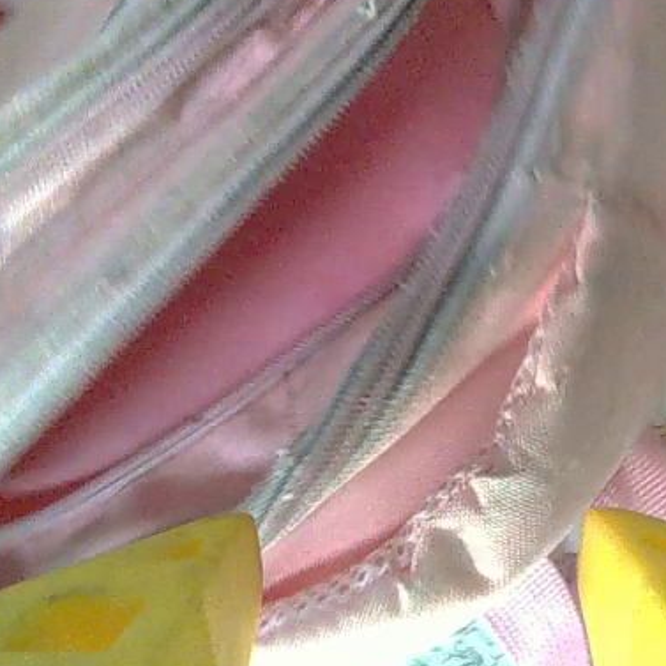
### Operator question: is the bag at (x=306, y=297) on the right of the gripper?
No

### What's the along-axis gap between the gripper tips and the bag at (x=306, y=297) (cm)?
6.7 centimetres

